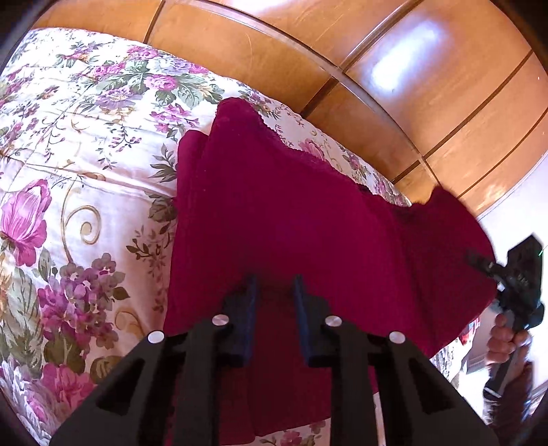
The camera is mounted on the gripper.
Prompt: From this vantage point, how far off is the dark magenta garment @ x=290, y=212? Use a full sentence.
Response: Along the camera's viewing axis, the dark magenta garment @ x=290, y=212 is 0.155 meters out.

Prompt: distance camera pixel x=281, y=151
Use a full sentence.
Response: The distance between the lens and pixel x=281, y=151 is 0.184 meters.

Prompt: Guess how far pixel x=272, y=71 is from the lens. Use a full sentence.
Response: Looking through the camera, pixel x=272, y=71 is about 0.336 meters away.

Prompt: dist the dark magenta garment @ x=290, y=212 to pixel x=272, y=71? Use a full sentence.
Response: Going straight from the dark magenta garment @ x=290, y=212 to pixel x=272, y=71 covers 0.353 meters.

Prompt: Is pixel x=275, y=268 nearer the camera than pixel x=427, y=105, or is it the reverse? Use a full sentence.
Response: The nearer to the camera, of pixel x=275, y=268 and pixel x=427, y=105, is pixel x=275, y=268.

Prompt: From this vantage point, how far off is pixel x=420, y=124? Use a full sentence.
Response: Pixel x=420, y=124 appears at a camera distance of 0.417 meters.

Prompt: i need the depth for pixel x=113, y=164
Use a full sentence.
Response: From the viewpoint of this photo, pixel x=113, y=164 is 0.128 meters away.

